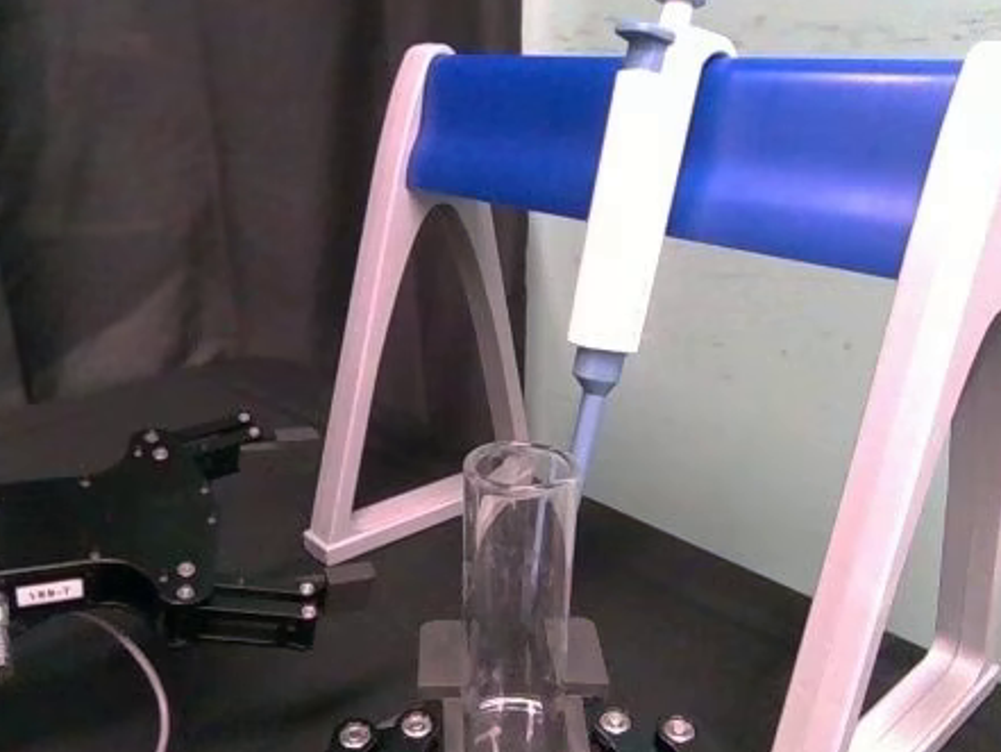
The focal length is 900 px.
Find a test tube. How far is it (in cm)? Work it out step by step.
Location: (523, 491)
Edges: (466, 636), (566, 636)
Apparent size = 566 - 466 = 100 px
Actual size ≈ 1.6 cm
Distance = focal length × actual size / apparent size = 900 × 1.6 / 100 = 14.4 cm
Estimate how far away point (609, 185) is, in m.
0.324
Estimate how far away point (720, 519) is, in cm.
86.7
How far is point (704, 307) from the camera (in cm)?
81.5
